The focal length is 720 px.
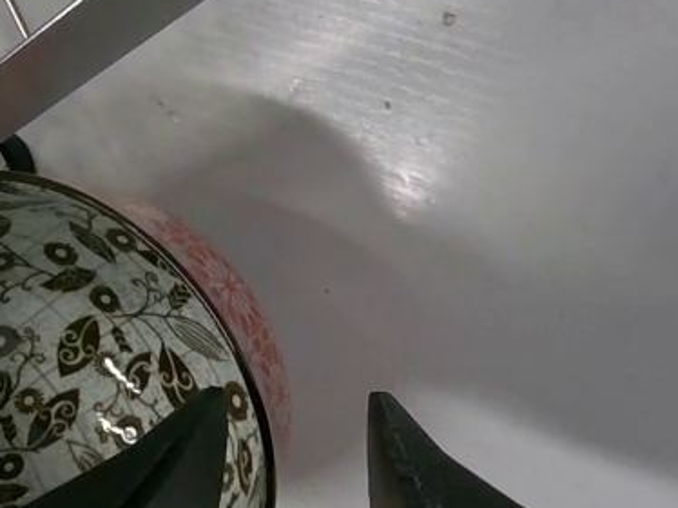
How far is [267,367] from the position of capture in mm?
147

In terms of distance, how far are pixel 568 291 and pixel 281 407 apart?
0.07 meters

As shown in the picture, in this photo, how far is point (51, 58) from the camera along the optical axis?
121 mm

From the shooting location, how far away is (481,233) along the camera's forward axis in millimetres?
172

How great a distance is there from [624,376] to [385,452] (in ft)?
0.27

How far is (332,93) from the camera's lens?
176 millimetres

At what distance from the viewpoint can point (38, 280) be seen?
192 mm

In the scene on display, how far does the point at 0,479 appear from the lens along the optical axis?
0.624 feet

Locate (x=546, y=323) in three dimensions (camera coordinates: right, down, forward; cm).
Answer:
(5.0, 1.7, 17.3)

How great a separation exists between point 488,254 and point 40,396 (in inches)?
5.16

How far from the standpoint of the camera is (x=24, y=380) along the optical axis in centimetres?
19.8

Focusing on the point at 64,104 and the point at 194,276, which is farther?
the point at 64,104

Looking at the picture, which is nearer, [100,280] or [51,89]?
[51,89]

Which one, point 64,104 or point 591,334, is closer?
point 591,334

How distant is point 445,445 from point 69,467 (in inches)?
4.27

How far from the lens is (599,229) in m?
0.16

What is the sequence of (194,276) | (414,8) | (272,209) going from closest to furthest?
1. (194,276)
2. (414,8)
3. (272,209)

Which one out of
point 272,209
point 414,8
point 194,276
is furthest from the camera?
point 272,209

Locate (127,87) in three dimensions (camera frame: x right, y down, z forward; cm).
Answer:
(-5.7, -4.4, 19.5)

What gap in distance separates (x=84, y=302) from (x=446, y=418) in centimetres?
10.5

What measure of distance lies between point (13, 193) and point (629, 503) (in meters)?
0.16

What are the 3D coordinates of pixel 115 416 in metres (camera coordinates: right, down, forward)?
(-0.067, 0.048, 0.207)

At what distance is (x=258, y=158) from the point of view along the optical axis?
188 mm
